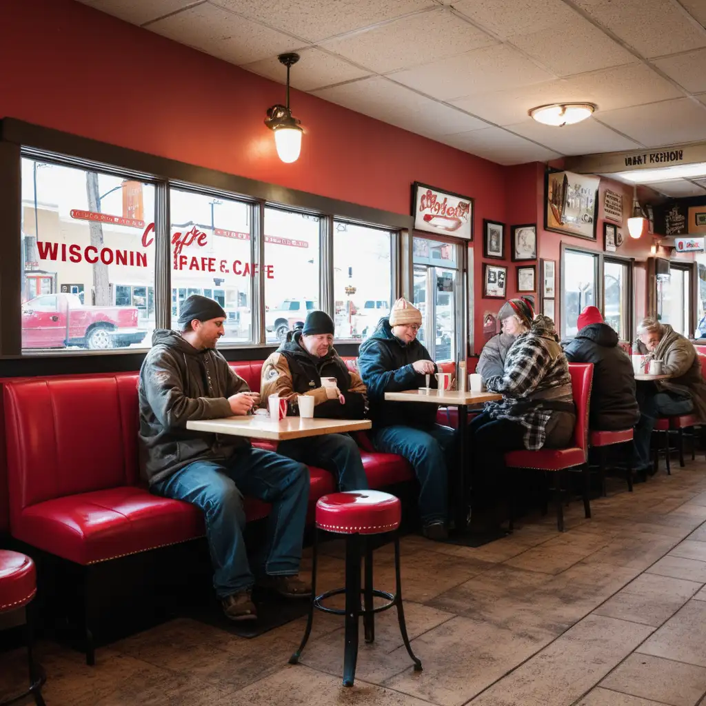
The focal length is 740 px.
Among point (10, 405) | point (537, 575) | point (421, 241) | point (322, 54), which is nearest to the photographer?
point (10, 405)

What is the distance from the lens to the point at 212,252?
16.6 feet

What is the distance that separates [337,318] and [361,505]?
11.5 feet

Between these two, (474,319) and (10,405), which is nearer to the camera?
(10,405)

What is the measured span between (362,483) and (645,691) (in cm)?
187

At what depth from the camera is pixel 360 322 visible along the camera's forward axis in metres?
6.50

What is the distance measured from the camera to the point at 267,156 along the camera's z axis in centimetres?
539

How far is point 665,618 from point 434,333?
14.5ft

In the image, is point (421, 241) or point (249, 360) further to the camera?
point (421, 241)

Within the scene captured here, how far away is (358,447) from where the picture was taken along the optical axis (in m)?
4.54

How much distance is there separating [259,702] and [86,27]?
11.9 ft

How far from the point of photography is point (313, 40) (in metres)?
4.70

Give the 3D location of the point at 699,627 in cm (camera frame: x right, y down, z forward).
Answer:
(154, 122, 330)

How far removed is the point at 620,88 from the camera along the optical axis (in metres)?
5.79

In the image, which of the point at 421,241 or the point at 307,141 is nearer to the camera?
the point at 307,141

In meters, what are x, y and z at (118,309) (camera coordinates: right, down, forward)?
(-1.40, -0.26, 4.42)

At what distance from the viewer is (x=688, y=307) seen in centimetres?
1208

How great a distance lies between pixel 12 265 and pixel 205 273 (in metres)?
1.45

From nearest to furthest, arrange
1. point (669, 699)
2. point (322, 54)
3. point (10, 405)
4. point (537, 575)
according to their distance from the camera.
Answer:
point (669, 699) < point (10, 405) < point (537, 575) < point (322, 54)

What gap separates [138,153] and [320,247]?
6.27ft

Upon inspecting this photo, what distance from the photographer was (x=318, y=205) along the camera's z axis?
229 inches

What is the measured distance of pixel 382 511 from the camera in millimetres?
2857

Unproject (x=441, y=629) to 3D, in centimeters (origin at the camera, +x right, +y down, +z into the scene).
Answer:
(39, 122, 329)
